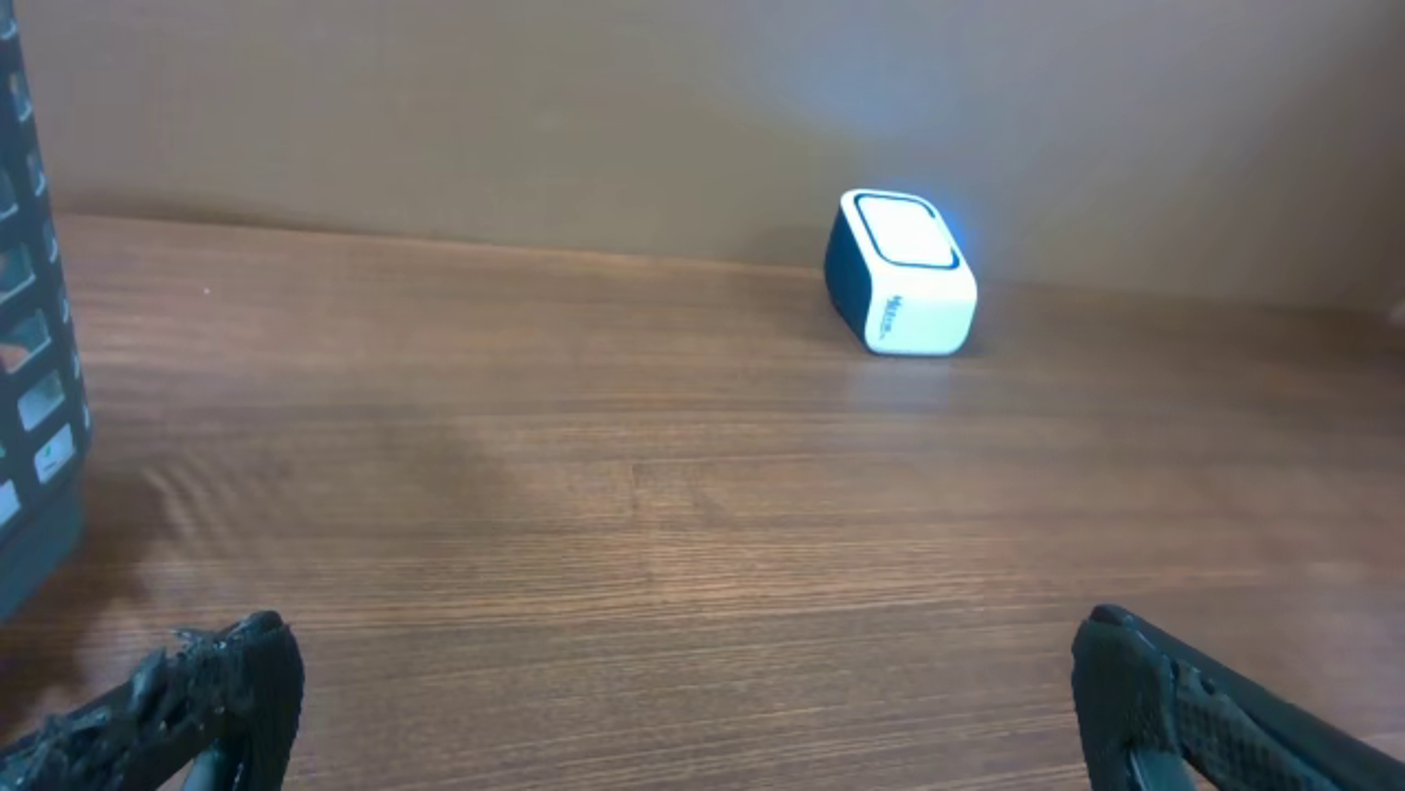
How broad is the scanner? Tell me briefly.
Width-wise, the scanner comes in at 4 inches.

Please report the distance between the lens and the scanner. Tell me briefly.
Along the camera's viewing axis, the scanner is 20 inches out.

